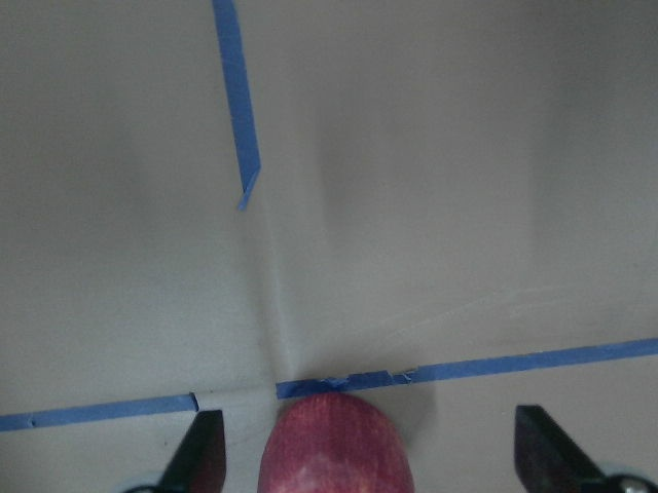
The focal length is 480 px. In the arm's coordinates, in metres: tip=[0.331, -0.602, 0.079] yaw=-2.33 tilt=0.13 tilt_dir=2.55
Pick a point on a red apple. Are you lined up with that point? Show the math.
Red apple: at (332, 444)
Going straight down, the gripper lands at: (351, 321)
Offset right in the picture ≈ -0.011 m
Offset up in the picture ≈ -0.039 m
Picture right, in the arm's axes = (cos(yaw), sin(yaw)) = (cos(-2.33), sin(-2.33)) = (-0.688, -0.725)
Picture up, in the arm's axes = (-sin(yaw), cos(yaw)) = (0.725, -0.688)
Move = offset right × picture right + offset up × picture up = -0.011 × (-0.688, -0.725) + (-0.039) × (0.725, -0.688) = (-0.021, 0.035) m
Target = tip + move = (0.331, -0.602) + (-0.021, 0.035) = (0.310, -0.567) m
Distance to move = √((-0.021)² + 0.035²) = 0.041 m
Lined up (within 0.02 m)? 0.041 ≥ 0.02, so no
